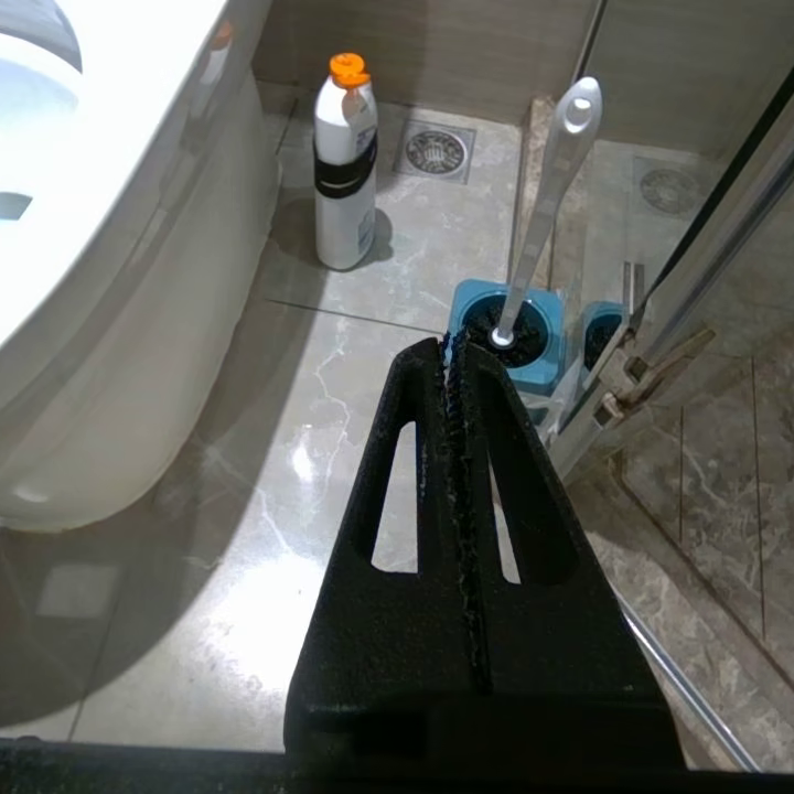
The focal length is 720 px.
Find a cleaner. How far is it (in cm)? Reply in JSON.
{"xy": [343, 133], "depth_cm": 66.4}
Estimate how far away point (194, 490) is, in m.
0.73
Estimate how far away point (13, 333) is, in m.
0.36
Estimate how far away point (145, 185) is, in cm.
42.8
